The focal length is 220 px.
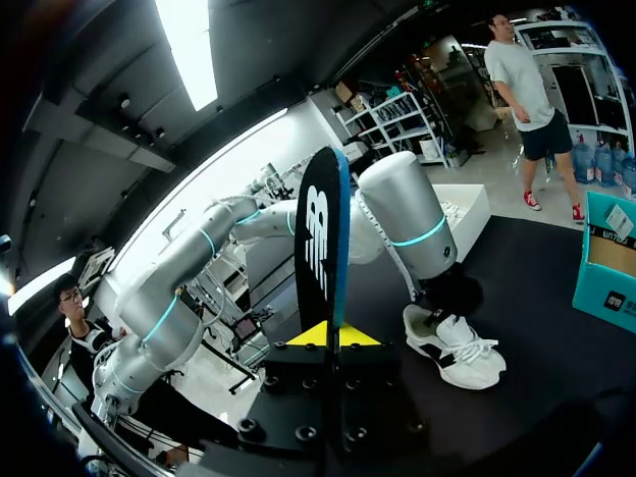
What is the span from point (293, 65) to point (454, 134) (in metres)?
3.711

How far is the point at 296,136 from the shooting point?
181.97 inches

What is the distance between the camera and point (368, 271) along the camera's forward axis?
2.819 ft

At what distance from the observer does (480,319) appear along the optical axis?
39.5 centimetres

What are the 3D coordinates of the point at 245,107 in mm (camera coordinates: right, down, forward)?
(-1724, -2995, 4052)

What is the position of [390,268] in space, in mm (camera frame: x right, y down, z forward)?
(280, 116, 787)

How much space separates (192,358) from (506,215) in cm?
491.8

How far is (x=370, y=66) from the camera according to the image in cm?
264.6

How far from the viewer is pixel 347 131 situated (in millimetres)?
4800

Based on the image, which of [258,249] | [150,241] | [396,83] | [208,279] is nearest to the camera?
[208,279]

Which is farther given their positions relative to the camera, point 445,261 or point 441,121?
point 441,121

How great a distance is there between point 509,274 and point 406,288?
34.7cm

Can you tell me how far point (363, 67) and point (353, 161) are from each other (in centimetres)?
243.7

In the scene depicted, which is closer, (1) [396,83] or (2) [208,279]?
(2) [208,279]

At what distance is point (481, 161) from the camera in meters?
2.417

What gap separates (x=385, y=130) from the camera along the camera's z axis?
12.341 ft

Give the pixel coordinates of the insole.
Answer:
(321, 237)

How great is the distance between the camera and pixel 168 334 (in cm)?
26.9
